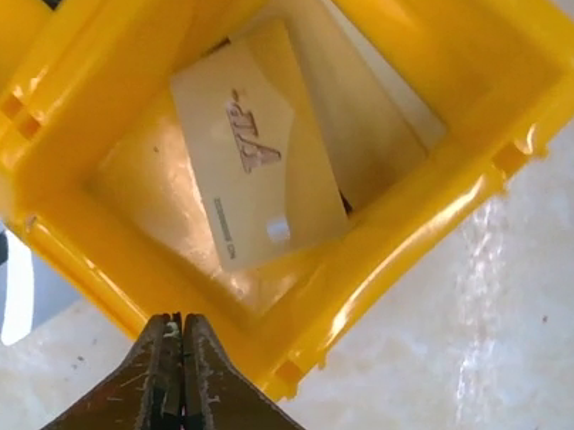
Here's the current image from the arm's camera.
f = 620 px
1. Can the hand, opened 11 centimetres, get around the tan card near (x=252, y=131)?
yes
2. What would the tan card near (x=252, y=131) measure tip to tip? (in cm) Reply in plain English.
Somewhere around 8.5 centimetres.
